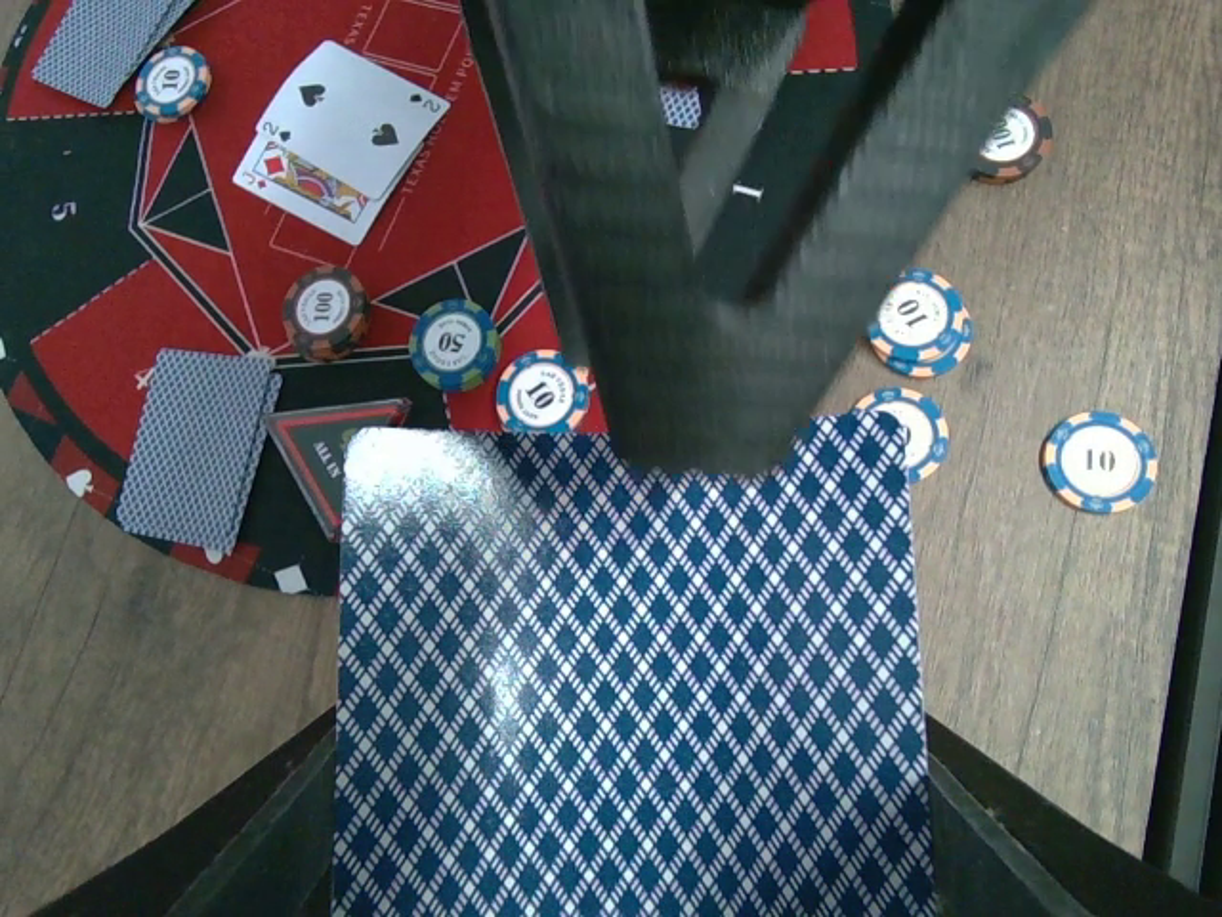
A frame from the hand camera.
[request] If the robot must leave behind whichever item appears nearer the bottom of the photo, which of the blue-diamond-backed card at (631, 688) or the face-up card at (350, 115) does it take?
[reply] The face-up card.
[request] If the aim is to nudge the face-up card at (350, 115) so it ends up nearer the blue-diamond-backed card at (631, 688), should the gripper contact the face-up card at (350, 115) on its right or left side from the camera's perspective?
[reply] Left.
[request] Sweeping across the image from its right edge, which of the face-up card at (350, 115) or the blue-diamond-backed card at (631, 688) would the gripper draw level with first?
[reply] The blue-diamond-backed card.
